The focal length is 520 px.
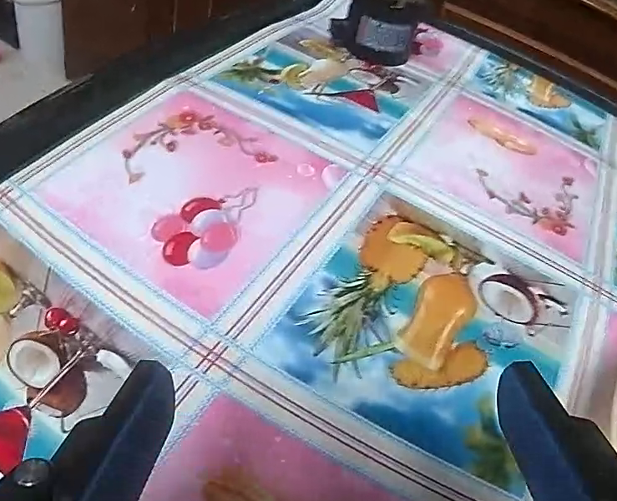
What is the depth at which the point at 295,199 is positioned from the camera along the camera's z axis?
0.850 ft

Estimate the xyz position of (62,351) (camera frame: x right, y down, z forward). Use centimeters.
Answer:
(-9.6, 4.0, 18.2)

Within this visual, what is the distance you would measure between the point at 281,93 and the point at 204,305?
0.565 ft

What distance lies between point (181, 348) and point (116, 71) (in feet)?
0.705

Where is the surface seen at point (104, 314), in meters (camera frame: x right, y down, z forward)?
(-0.083, 0.026, 0.196)

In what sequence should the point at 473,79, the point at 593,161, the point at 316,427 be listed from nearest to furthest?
the point at 316,427 → the point at 593,161 → the point at 473,79

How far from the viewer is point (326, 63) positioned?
36.3cm

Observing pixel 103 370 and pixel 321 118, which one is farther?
pixel 321 118

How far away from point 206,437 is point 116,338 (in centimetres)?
5.4

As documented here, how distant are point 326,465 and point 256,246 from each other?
10.4 centimetres

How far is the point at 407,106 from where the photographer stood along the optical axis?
1.122 ft

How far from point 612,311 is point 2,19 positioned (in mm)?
2080

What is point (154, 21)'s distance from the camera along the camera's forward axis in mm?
1238

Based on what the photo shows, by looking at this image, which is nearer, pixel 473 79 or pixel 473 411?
pixel 473 411

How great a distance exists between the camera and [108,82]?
30.6cm

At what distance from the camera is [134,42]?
1289 millimetres

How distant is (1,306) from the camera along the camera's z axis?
0.617ft

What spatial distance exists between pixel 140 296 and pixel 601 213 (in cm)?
28.1

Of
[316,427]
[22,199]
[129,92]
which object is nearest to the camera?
[316,427]

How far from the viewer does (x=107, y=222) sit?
22.9cm

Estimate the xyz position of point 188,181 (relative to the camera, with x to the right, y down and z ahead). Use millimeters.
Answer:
(-61, -35, 256)

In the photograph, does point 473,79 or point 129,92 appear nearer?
point 129,92

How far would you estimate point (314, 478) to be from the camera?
167 millimetres
